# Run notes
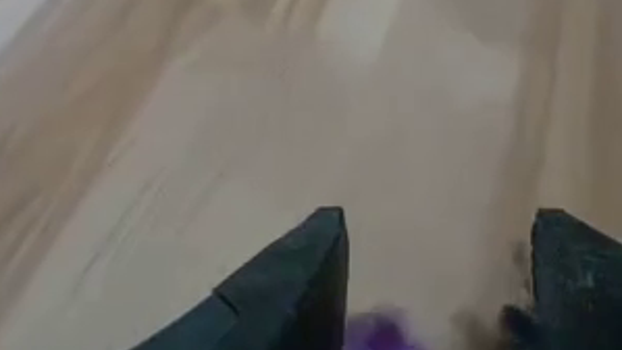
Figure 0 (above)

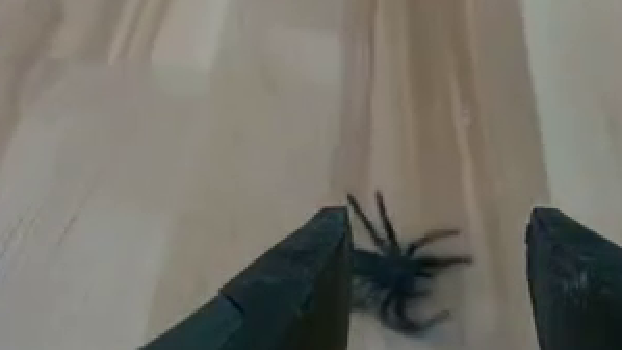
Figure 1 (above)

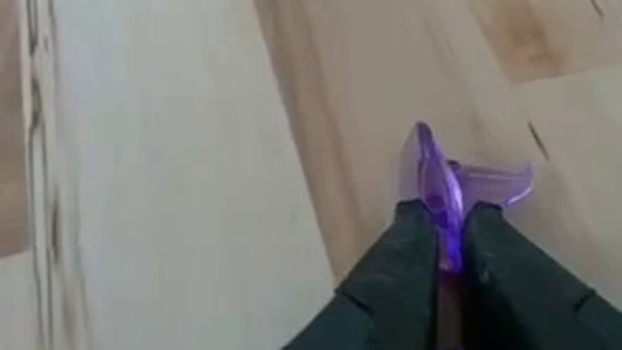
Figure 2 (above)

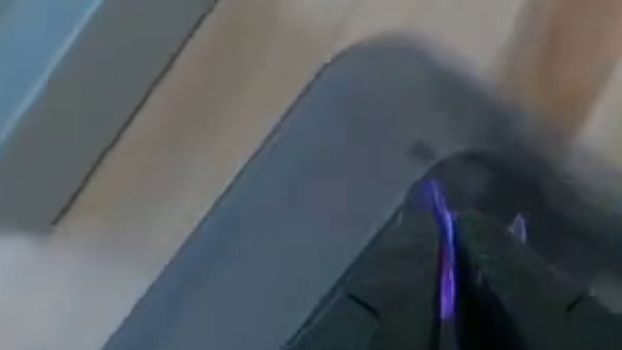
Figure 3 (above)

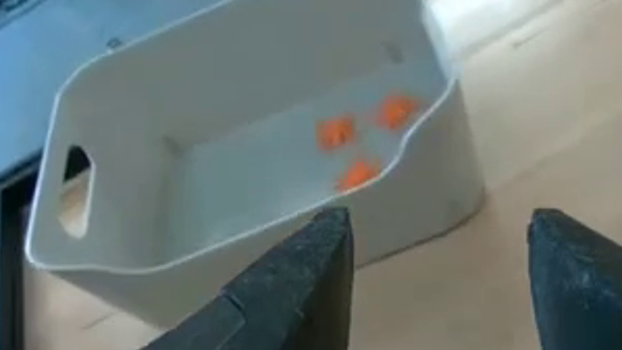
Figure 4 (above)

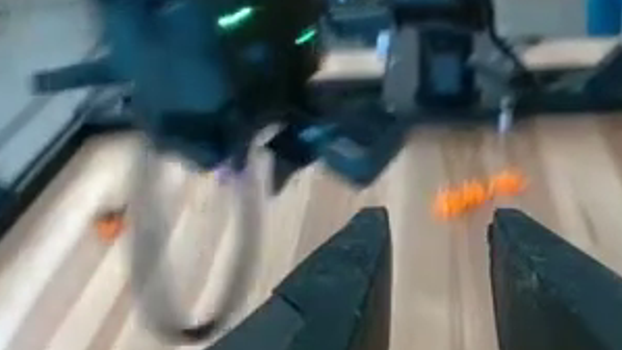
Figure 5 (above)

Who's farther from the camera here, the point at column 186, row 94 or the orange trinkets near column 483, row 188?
the orange trinkets near column 483, row 188

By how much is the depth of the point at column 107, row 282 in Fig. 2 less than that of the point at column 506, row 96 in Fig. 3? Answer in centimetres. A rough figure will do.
15 cm

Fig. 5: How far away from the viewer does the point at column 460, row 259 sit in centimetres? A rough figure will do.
approximately 47 cm

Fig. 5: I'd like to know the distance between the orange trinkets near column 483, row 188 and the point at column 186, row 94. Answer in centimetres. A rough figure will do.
approximately 32 cm

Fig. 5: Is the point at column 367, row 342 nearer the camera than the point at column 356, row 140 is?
yes

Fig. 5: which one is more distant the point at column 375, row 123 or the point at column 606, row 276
the point at column 375, row 123

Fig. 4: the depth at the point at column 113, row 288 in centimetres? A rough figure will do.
approximately 29 cm

